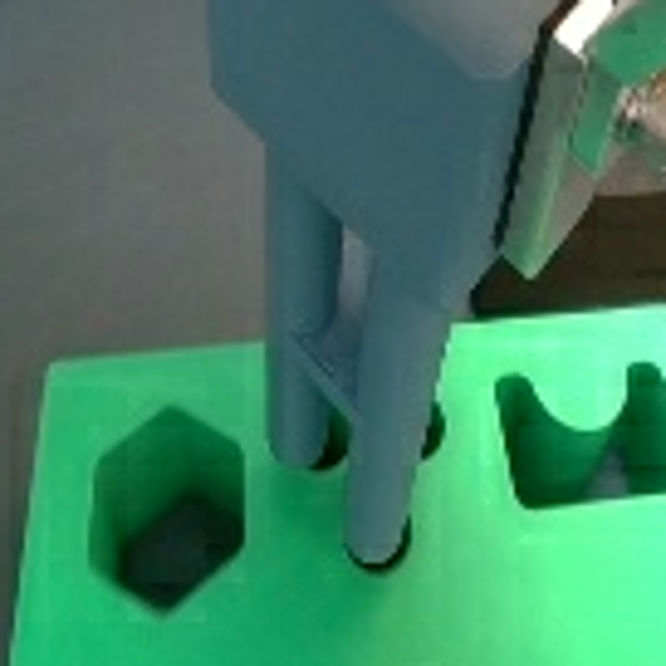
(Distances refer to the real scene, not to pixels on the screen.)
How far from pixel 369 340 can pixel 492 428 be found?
0.374 ft

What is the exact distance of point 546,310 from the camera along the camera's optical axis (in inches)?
13.66

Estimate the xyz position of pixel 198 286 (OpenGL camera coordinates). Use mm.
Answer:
(-60, 16, -347)

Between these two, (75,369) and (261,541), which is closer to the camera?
(261,541)

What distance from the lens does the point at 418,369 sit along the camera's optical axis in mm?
160

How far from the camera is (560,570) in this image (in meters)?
0.242

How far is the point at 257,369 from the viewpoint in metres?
0.271

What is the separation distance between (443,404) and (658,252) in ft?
0.414

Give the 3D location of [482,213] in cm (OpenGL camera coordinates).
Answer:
(2.3, 1.4, -12.0)

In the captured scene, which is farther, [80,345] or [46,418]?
[80,345]

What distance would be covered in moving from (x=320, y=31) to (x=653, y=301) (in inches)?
10.79

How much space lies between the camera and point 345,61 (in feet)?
0.396

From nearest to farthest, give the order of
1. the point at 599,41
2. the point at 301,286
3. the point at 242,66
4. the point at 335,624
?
the point at 599,41 < the point at 242,66 < the point at 301,286 < the point at 335,624

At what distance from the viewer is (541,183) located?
115mm

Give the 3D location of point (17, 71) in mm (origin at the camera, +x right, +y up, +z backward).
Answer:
(-170, 106, -406)

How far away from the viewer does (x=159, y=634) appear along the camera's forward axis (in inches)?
9.16

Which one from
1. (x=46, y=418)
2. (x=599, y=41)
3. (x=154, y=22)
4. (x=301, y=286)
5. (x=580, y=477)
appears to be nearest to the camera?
(x=599, y=41)

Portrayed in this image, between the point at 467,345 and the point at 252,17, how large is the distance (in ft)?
0.540

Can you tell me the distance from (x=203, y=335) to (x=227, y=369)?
68 mm

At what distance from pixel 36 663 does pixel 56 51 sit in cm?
27.1

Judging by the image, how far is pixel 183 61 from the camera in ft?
1.347

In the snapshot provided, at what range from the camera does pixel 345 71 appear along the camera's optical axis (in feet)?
0.399

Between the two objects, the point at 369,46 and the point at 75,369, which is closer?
the point at 369,46
